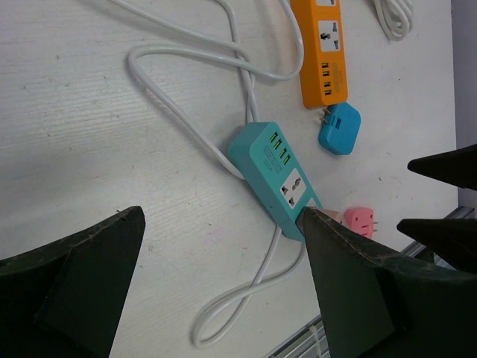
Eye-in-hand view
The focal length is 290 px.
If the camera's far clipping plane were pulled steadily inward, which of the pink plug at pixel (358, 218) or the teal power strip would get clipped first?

The pink plug.

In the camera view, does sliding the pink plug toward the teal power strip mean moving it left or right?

Left.

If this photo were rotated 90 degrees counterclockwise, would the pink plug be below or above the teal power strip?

Above.

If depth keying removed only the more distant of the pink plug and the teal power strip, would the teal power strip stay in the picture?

Yes.

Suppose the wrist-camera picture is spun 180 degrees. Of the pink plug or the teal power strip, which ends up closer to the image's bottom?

The teal power strip.

